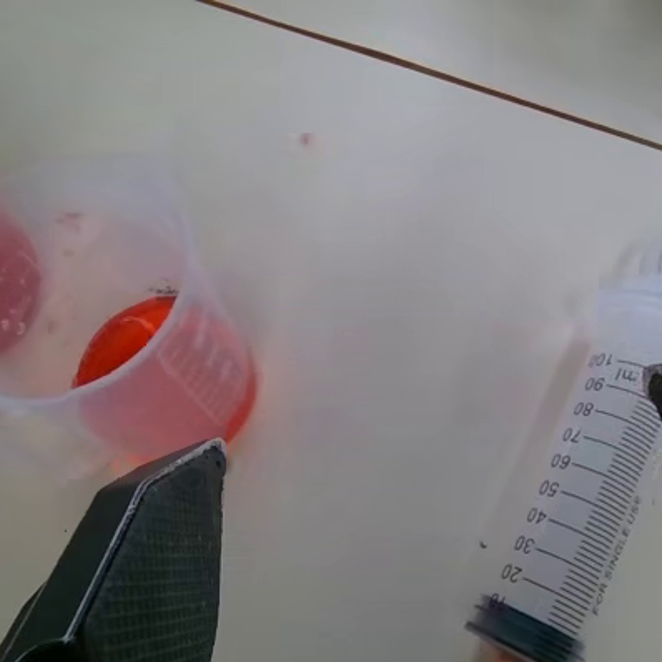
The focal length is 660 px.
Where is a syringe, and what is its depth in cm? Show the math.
Location: (536, 611)
Endpoints: (544, 458), (641, 497)
Span in pixels = √((641 - 544)² + (497 - 458)²) = 105 px
Actual span ≈ 3.3 cm
Depth = focal length · actual span / span in pixels = 660 · 3.3 / 105 = 20.7 cm
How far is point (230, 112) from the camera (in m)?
0.280
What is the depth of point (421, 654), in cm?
20.2
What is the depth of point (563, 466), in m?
0.218
